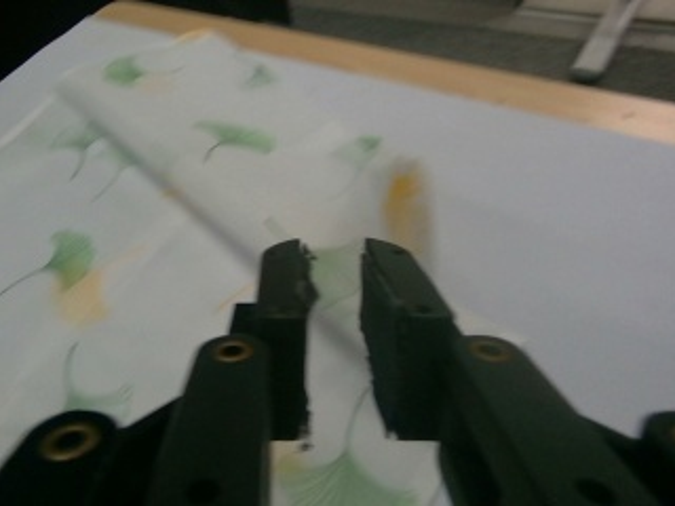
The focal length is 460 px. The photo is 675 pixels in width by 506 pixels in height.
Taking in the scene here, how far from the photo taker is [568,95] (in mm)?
310

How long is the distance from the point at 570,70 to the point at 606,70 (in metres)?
0.08

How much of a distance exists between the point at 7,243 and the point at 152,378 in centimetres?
15.9

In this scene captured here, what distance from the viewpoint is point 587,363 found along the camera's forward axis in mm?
206

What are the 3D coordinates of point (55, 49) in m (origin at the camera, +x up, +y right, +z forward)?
(0.200, -0.276, 0.423)

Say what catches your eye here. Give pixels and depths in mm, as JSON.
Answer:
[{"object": "cloth", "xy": [110, 190], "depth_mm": 303}]

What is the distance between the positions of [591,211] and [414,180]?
3.67 inches

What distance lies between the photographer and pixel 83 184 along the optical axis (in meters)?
0.31

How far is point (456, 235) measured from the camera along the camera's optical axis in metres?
0.25

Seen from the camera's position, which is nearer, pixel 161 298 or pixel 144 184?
pixel 161 298

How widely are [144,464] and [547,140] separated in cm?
28.5

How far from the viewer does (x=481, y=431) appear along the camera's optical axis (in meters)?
0.06

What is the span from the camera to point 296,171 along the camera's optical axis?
0.960 ft

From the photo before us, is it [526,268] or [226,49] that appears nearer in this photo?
[526,268]

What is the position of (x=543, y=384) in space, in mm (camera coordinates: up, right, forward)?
(-19, 29, 69)

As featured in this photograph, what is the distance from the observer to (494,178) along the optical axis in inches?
10.69

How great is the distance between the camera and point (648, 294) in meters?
0.22

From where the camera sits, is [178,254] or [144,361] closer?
[144,361]
